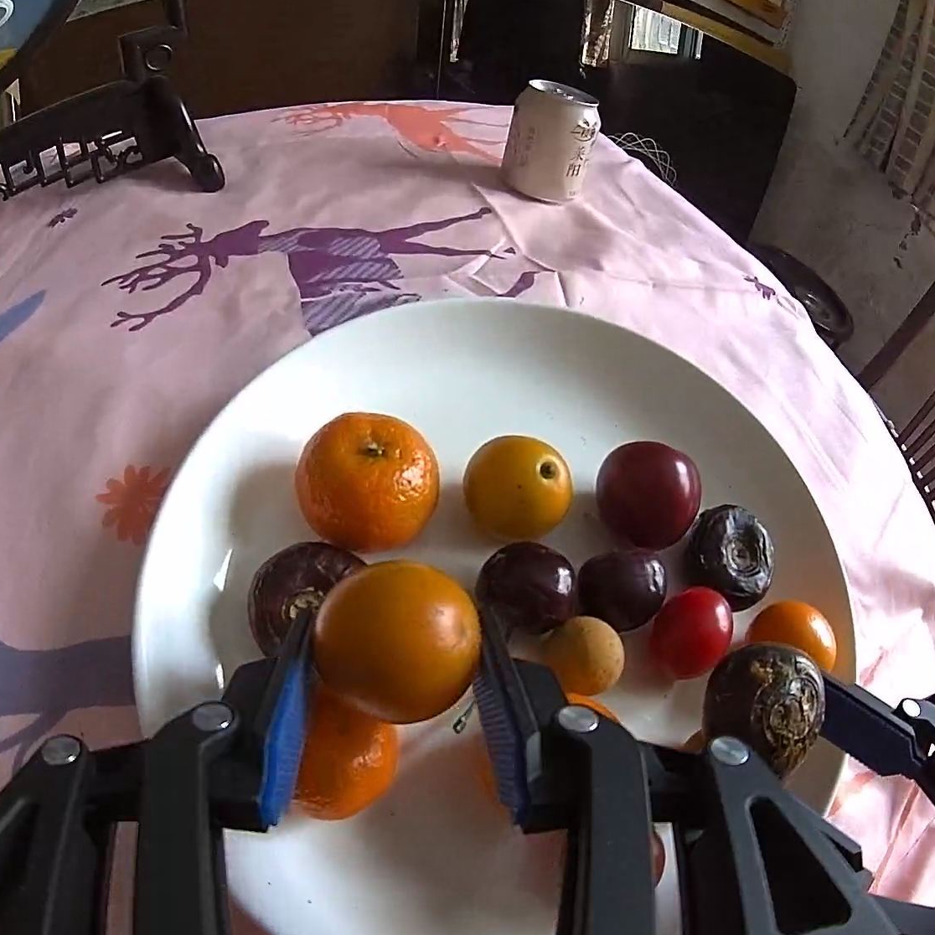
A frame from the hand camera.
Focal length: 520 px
Q1. Is the orange fruit seen at (366, 477) narrow enough to fit between fingers that open to 1 inch? Return a boolean.
A1. false

Q2. Relative to the orange fruit seen at (366, 477), how far left/right, up/down and forward/back is the dark passion fruit seen at (729, 550), using the camera's directions? A rough figure will do.
A2. right 5 inches, then down 1 inch, then forward 0 inches

Q3. Along the horizontal axis of the image, is the dark passion fruit seen at (729, 550) left or right of the white plate seen at (422, 901)?
A3. right

Q4. If the robot picked up the dark passion fruit seen at (729, 550) and carried it over to the white plate seen at (422, 901), would it move up or down in the image?
A4. down

